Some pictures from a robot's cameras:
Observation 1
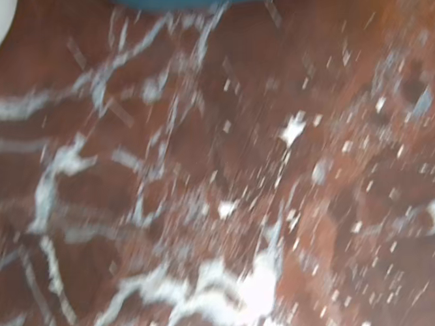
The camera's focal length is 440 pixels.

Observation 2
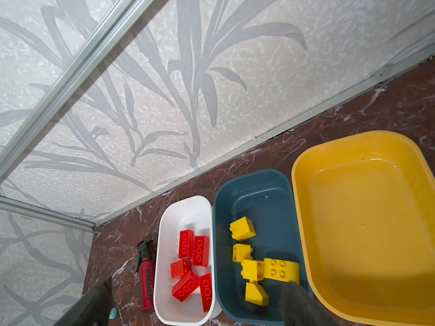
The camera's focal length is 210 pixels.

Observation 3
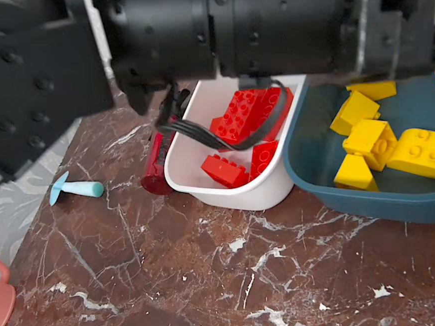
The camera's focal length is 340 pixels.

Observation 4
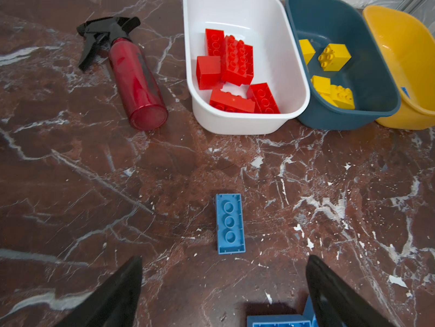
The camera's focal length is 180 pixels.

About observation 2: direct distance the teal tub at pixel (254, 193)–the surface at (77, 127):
45 cm
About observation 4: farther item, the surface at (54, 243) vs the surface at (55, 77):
the surface at (55, 77)
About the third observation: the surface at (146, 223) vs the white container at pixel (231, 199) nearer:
the white container at pixel (231, 199)
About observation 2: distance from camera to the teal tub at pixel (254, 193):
48 cm
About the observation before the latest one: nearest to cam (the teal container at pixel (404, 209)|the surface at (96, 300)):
the teal container at pixel (404, 209)
